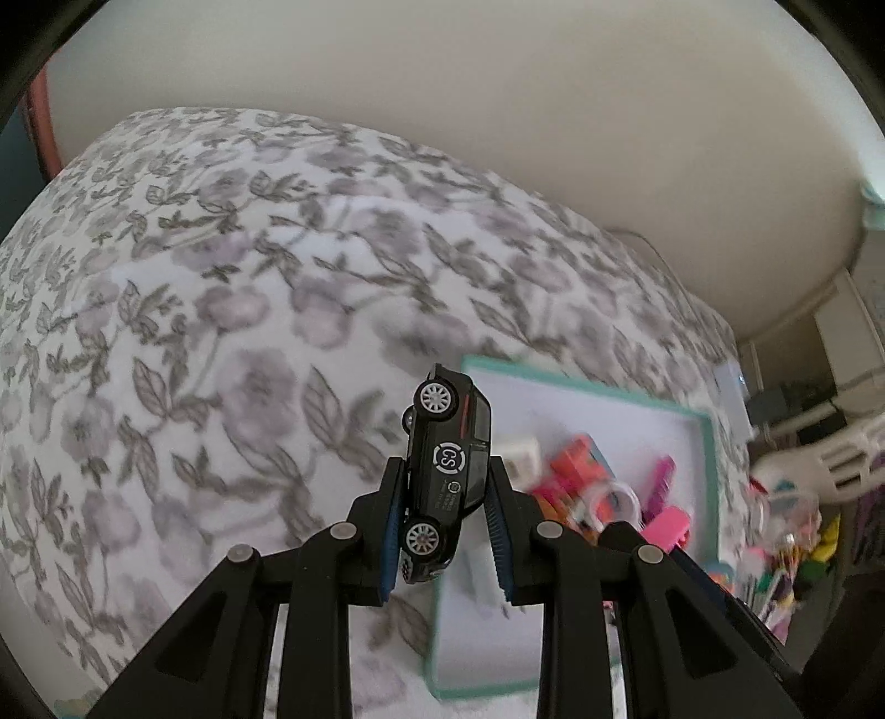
- the car physical width: 1.0 inches.
- the car range from camera: 4.1 inches.
